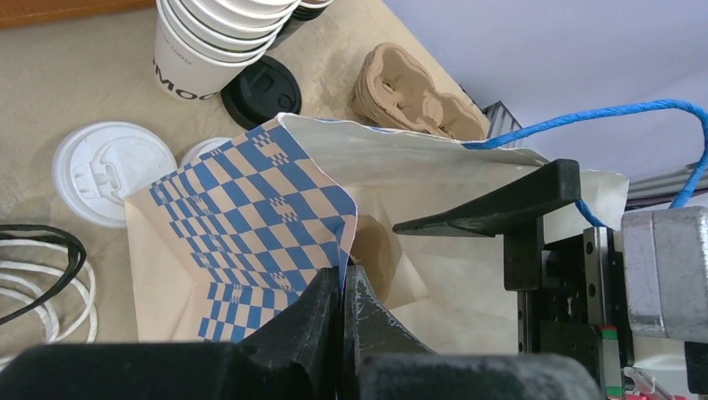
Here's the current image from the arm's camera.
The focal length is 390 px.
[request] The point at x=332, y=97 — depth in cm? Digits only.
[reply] 50.0
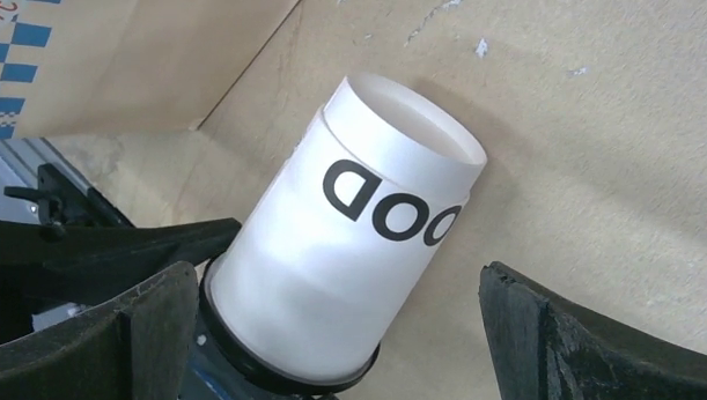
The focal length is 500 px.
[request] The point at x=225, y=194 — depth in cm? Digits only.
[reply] 31.6
